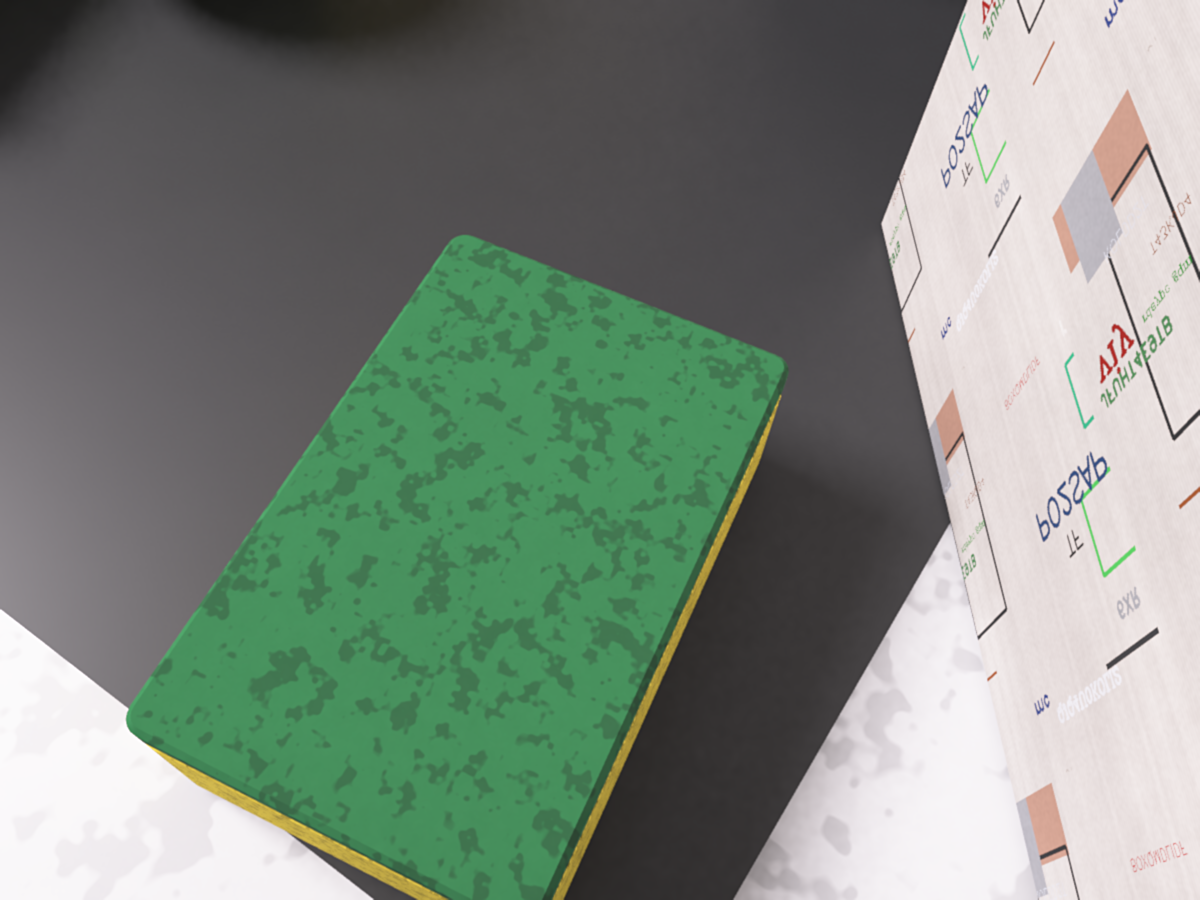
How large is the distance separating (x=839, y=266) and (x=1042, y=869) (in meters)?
0.13

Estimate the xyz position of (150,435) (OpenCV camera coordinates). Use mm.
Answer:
(-90, -3, 221)

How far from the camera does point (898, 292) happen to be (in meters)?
0.24

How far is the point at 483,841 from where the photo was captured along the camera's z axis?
0.15 m

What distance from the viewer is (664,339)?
0.20 m

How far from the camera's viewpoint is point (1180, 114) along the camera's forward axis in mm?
137

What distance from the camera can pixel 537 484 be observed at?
0.18m

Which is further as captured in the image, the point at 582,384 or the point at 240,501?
the point at 240,501

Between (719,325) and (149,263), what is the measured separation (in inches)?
4.93

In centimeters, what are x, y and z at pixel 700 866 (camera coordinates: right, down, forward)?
(1.7, 7.0, 18.5)

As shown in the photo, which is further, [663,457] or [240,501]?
[240,501]

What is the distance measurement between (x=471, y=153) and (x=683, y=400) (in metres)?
0.10

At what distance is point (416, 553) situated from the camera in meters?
0.17

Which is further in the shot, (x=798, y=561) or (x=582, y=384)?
(x=798, y=561)

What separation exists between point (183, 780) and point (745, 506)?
11.3cm

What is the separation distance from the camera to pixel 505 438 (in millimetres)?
184

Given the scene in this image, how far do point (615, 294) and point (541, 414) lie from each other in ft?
0.09

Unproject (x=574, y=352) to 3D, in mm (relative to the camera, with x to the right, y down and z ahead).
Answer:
(-4, -17, 193)

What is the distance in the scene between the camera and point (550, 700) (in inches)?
6.40

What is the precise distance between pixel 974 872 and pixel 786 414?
93 millimetres

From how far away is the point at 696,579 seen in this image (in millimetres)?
176
